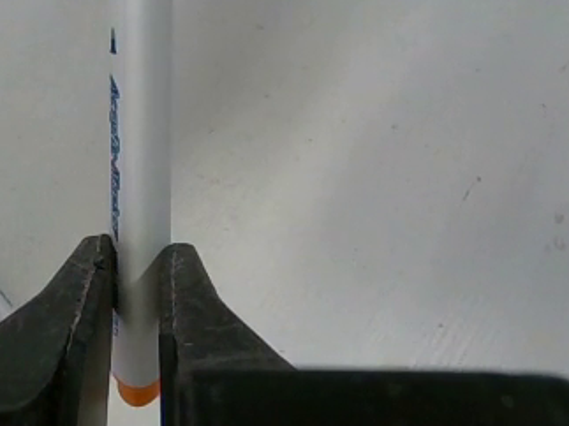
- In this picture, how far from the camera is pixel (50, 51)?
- 40.6 cm.
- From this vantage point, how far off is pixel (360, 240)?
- 39.8 cm.
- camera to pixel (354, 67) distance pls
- 43.4 cm.
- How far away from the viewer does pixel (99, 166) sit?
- 38.7 cm.
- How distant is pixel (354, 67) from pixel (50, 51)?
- 18.8 cm.
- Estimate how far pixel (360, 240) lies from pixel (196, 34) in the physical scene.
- 16.1 cm.
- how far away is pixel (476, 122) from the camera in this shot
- 43.4 cm.
